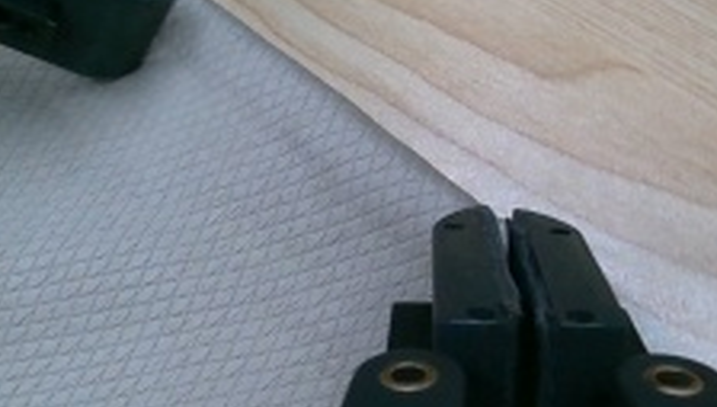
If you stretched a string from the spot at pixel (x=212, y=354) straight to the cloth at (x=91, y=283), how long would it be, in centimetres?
Approximately 2.6cm.
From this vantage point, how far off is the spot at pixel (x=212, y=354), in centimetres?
Approximately 10.1cm.
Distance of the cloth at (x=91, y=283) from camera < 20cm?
Yes.
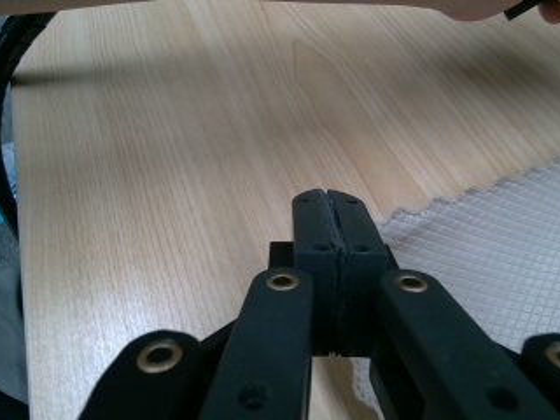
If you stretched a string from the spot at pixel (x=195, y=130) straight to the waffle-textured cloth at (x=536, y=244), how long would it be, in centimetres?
Approximately 14.7cm.
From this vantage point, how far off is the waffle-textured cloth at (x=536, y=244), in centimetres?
Approximately 14.4cm.
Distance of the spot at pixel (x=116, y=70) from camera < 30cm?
Yes.
